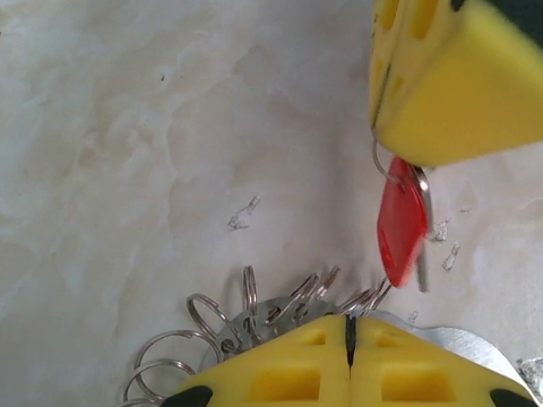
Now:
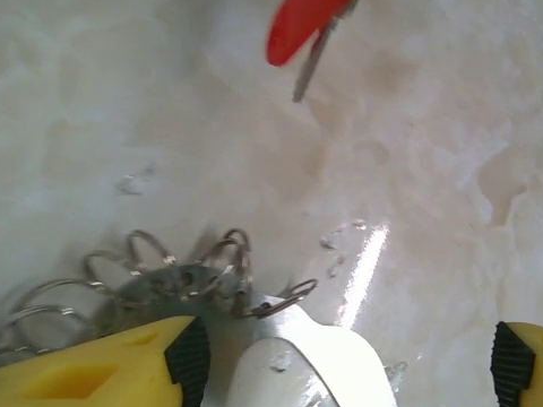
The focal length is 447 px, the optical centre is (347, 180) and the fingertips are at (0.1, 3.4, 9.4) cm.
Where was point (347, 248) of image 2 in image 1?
[459, 236]
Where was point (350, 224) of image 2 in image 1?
[457, 211]
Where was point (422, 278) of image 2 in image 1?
out of view
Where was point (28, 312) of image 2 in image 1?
[148, 365]
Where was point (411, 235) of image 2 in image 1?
[533, 209]
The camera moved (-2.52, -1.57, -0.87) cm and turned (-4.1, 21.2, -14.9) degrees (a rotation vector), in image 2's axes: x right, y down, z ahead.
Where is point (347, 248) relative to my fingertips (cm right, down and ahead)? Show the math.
In image 1: (459, 236)
Lens distortion: small
Without the rotation = (459, 236) rotated by (4.1, -21.2, 14.9) degrees = (279, 208)
Disparity in x = 279 - 347 = -68 px
Pixels from centre = 279 - 347 = -68 px
Depth = (focal length * move right - pixels from centre * move ahead) / disparity = (447 * (-2.52) - (-68) * (-0.87)) / (-68) = (-1126.44 - 59.16) / (-68) = -1185.6 / (-68) = 17.4 cm
Right of the camera = (x - centre x) * depth / focal length = (347 - 347) * 17.4 / 447 = 0.0 cm
Down from the camera = (y - centre y) * depth / focal length = (248 - 180) * 17.4 / 447 = 2.6 cm
From the fingertips = (right, down, depth) - fingertips = (0.0, 2.6, 17.4) - (0.1, 3.4, 9.4) = (-0.1, -0.8, 8.0) cm
Would the fingertips close on that exact spot? no
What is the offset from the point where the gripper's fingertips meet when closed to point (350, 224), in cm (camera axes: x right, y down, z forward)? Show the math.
In image 1: (457, 211)
Lens distortion: small
Without the rotation = (457, 211) rotated by (4.1, -21.2, 14.9) degrees = (284, 184)
Disparity in x = 284 - 350 = -66 px
Pixels from centre = 284 - 347 = -63 px
Depth = (focal length * move right - pixels from centre * move ahead) / disparity = (447 * (-2.52) - (-63) * (-0.87)) / (-66) = (-1126.44 - 54.81) / (-66) = -1181.25 / (-66) = 17.9 cm
Right of the camera = (x - centre x) * depth / focal length = (350 - 347) * 17.9 / 447 = 0.1 cm
Down from the camera = (y - centre y) * depth / focal length = (224 - 180) * 17.9 / 447 = 1.8 cm
From the fingertips = (right, down, depth) - fingertips = (0.1, 1.8, 17.9) - (0.1, 3.4, 9.4) = (0.0, -1.6, 8.5) cm
Would the fingertips close on that exact spot? no
